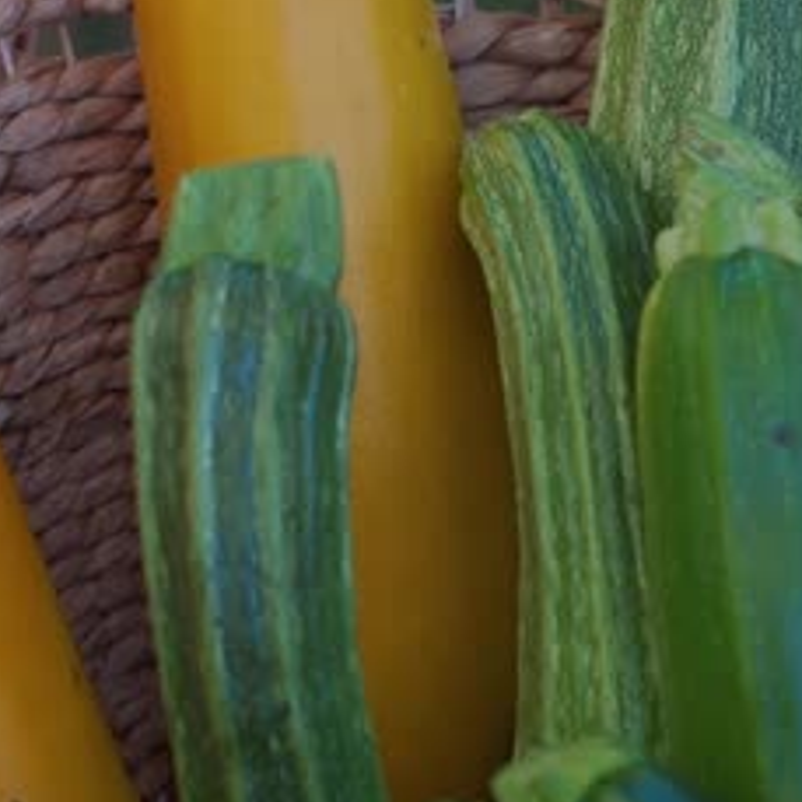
How far does the striped zucchini @ 569,415 sit from the green zucchini @ 779,597, in inches? Number only.
=> 4.0
